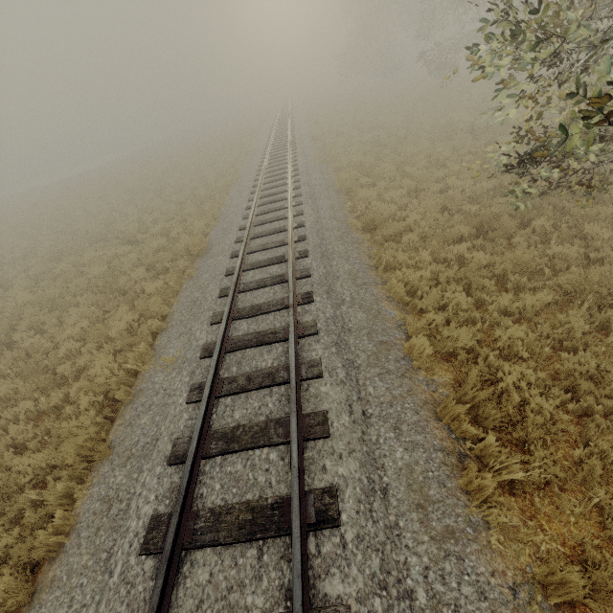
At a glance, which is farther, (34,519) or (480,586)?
(34,519)

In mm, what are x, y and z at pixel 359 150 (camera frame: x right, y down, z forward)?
(3154, -9236, 18188)

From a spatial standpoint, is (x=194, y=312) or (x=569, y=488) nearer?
(x=569, y=488)

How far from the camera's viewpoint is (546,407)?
13.6 feet

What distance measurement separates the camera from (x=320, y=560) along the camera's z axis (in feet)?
10.9

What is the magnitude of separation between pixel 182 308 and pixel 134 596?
19.8 ft

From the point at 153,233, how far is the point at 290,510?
14.3 m

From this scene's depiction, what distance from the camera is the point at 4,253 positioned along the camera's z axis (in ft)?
60.7

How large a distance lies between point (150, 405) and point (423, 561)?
5.04m

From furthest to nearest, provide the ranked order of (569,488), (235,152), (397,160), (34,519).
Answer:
(235,152) > (397,160) > (34,519) > (569,488)

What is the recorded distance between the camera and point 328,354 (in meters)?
5.61

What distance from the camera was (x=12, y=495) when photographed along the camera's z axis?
5.48m

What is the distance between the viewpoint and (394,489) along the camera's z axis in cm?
382

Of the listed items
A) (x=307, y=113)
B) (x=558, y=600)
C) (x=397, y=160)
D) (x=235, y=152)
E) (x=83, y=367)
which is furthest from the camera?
(x=307, y=113)

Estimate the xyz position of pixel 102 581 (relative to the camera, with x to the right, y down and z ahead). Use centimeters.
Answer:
(-251, 339, 377)

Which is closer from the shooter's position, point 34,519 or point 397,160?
point 34,519

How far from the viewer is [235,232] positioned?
453 inches

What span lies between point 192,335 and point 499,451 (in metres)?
6.30

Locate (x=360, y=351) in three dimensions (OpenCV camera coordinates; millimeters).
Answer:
(1006, 828, 5699)

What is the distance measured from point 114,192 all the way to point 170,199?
913cm
